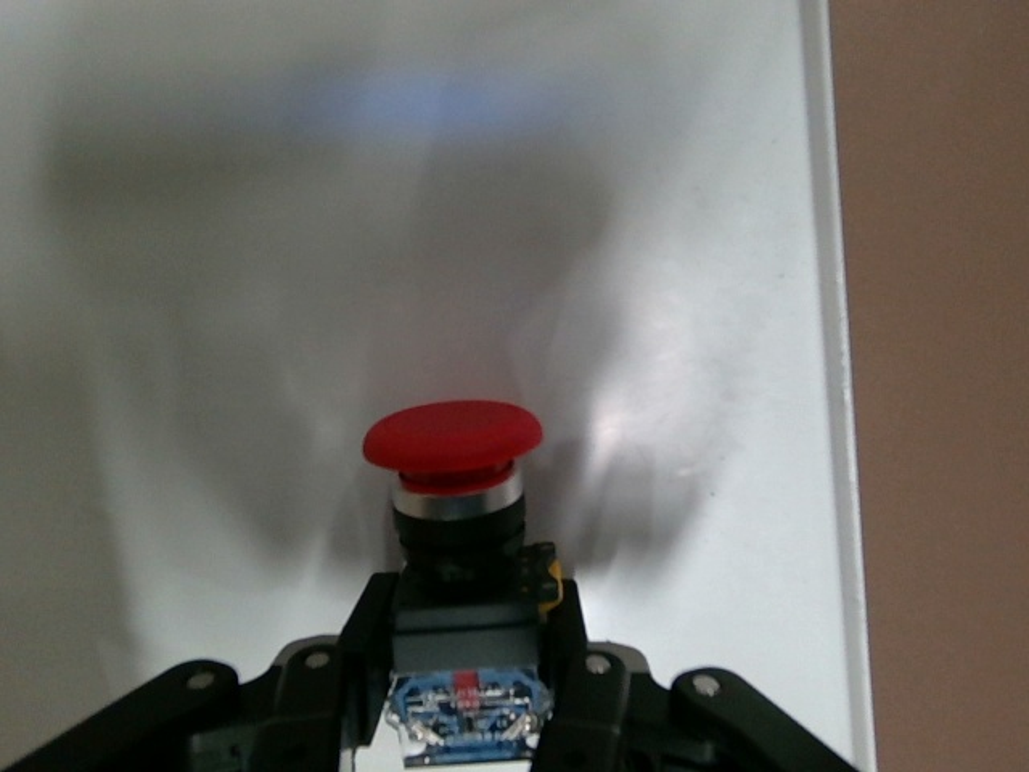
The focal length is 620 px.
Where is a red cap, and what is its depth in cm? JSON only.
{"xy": [447, 449], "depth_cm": 13.3}
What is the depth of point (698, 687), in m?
0.107
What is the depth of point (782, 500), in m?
0.166
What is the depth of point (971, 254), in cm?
16.1
